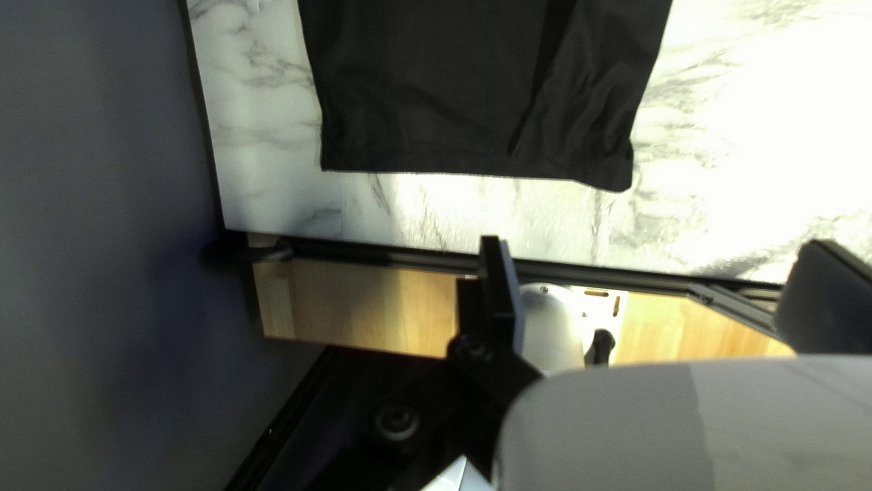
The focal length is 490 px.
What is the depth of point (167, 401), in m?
0.574
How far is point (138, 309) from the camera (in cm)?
51.7
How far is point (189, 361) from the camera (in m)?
0.604
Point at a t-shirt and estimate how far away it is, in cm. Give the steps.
Location: (488, 87)
Endpoints: (318, 95), (641, 95)
Size in the image = 641 - 318 = 323 px
Physical size ≈ 32.8 cm
Depth = focal length × physical size / size in the image = 490 × 32.8 / 323 = 49.8 cm
